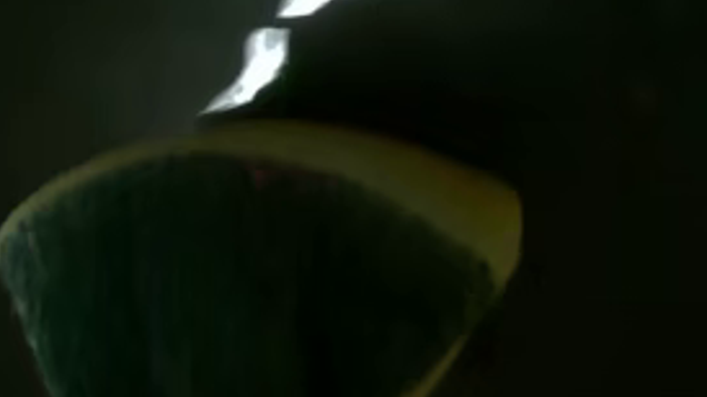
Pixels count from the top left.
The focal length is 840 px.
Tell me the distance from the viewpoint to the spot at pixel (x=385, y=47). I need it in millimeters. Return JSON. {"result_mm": 152}
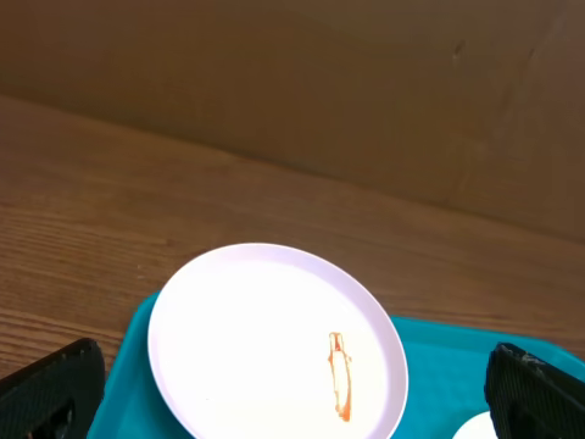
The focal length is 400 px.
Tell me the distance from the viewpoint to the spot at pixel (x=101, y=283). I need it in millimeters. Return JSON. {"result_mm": 321}
